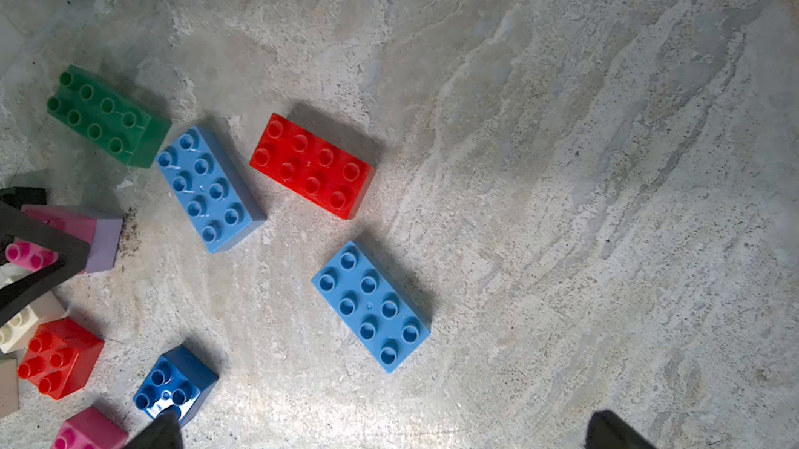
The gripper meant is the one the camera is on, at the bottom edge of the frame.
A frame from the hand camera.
How far sideways, vertically and forward or back is the glossy green brick at pixel (x=86, y=103) from the tool tip (millimetres)?
It needs 176 mm to the left, 28 mm up and 177 mm forward.
